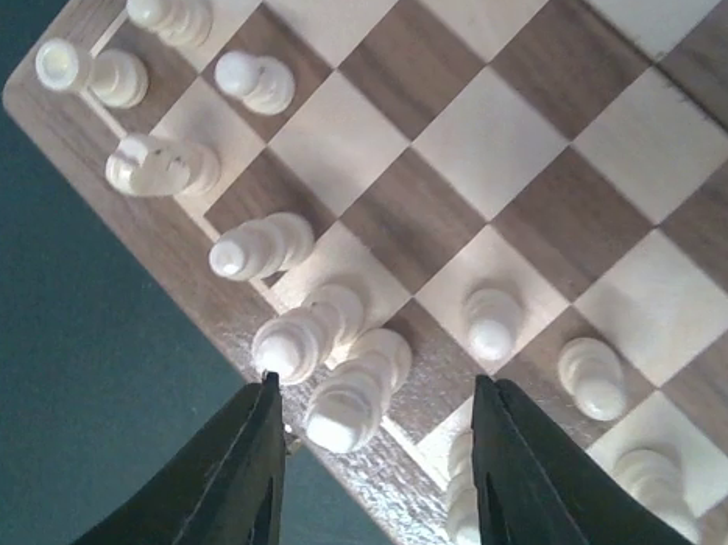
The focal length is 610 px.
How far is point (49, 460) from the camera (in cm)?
22.8
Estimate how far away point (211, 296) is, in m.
0.185
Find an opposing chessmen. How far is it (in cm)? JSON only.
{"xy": [114, 77], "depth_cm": 17.5}
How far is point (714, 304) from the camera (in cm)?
15.3
